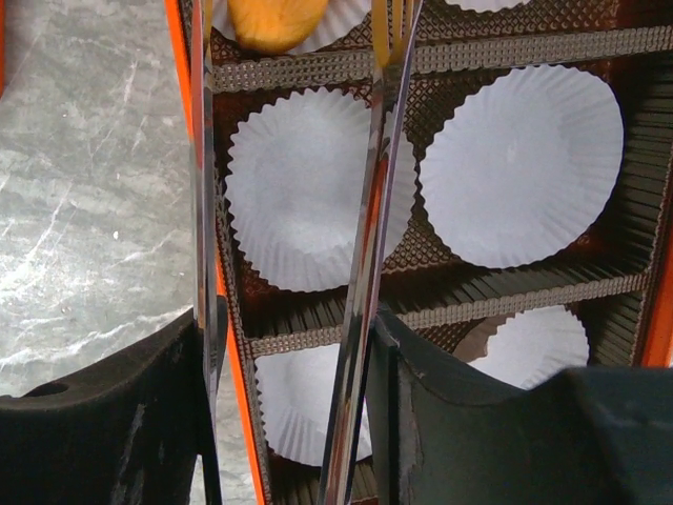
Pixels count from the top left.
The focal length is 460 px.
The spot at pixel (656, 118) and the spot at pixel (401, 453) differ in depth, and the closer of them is the spot at pixel (401, 453).
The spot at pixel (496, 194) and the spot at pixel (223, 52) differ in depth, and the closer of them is the spot at pixel (223, 52).
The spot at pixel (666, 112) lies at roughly 7.7 inches from the camera.
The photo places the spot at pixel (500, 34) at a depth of 8.0 inches.
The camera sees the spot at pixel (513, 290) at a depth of 8.3 inches.
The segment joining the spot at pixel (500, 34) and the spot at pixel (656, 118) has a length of 3.0 inches.
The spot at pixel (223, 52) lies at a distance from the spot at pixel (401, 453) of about 6.1 inches.
